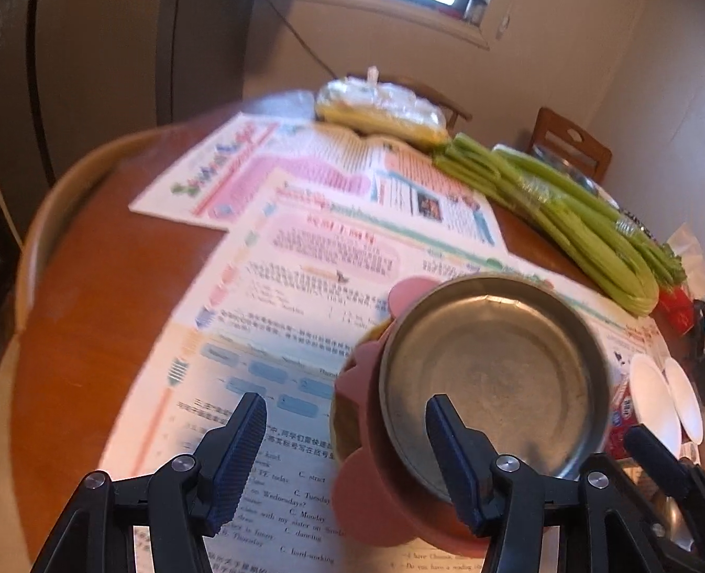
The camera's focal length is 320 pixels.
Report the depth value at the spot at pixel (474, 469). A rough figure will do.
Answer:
7 centimeters
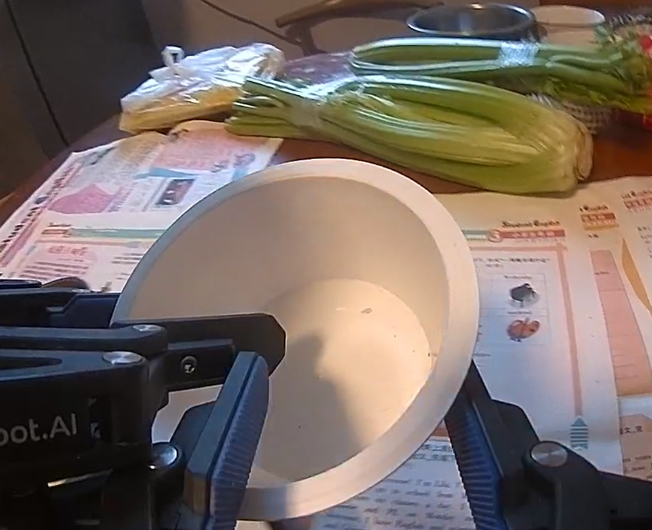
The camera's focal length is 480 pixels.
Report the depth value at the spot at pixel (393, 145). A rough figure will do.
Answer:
39 centimeters
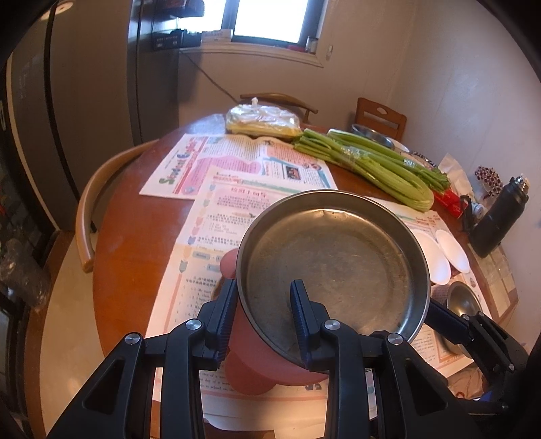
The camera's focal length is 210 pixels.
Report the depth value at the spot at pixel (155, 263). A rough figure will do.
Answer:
24 centimeters
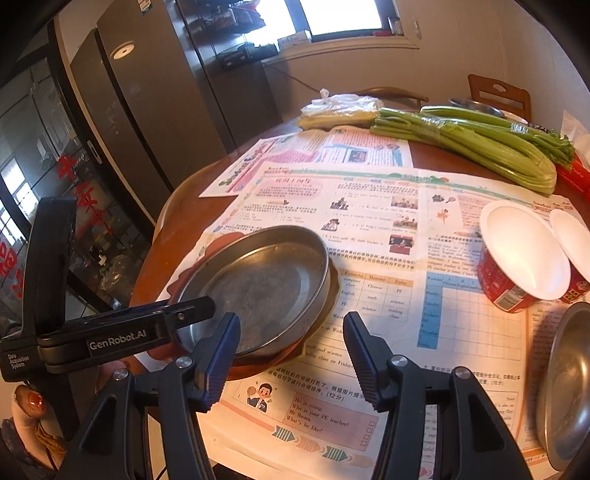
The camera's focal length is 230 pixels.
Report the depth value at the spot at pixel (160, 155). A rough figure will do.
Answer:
97 centimeters
